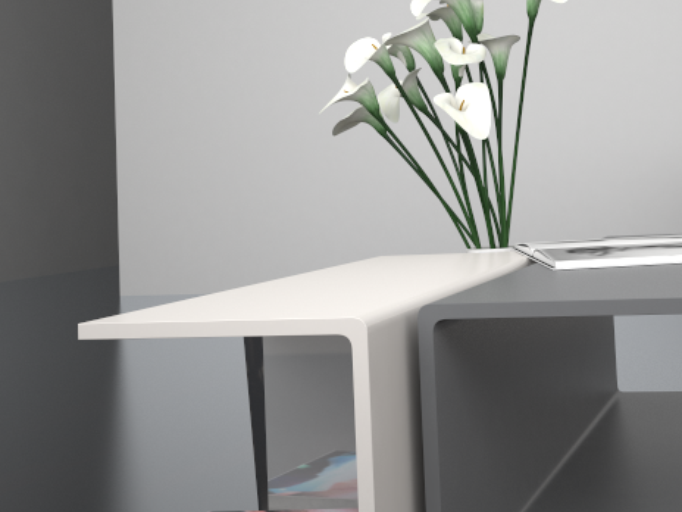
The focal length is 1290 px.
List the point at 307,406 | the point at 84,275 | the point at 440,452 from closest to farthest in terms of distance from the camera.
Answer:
the point at 440,452 < the point at 307,406 < the point at 84,275

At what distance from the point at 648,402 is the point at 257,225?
3435mm

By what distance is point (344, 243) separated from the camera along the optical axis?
5520 millimetres

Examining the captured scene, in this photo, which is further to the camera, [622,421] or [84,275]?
[84,275]

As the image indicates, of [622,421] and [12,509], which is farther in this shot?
[622,421]

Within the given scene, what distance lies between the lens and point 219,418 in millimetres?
2613

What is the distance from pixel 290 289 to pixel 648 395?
1081mm

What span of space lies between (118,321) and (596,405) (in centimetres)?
116

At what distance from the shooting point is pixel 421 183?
17.6 feet

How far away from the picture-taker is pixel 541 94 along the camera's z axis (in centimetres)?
516

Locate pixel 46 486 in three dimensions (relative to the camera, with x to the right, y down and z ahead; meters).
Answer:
(-0.45, 0.35, 2.11)

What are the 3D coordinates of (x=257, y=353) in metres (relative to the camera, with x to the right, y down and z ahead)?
(-0.10, 0.12, 1.69)

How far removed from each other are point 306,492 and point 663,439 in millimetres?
671

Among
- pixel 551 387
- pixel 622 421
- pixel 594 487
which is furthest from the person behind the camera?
pixel 622 421

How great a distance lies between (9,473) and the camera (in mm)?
2232

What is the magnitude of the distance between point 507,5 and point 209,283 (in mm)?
1773

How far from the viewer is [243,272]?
5.70 metres

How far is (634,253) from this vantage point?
5.71 ft

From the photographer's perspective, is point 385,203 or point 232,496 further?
point 385,203

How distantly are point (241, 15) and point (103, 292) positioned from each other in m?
1.50

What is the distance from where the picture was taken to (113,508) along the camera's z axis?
194 centimetres

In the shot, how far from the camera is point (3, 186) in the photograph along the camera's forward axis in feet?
24.5

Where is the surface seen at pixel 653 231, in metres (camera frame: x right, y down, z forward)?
(1.23, -0.09, 5.03)
